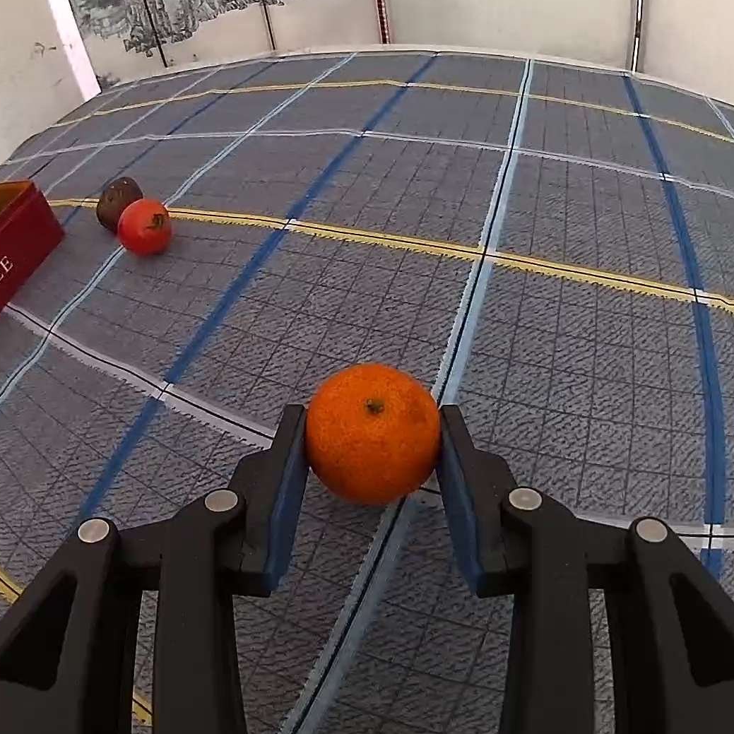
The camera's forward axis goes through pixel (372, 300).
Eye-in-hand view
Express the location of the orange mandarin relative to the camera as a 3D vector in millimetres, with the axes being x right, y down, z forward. (0, 31, 96)
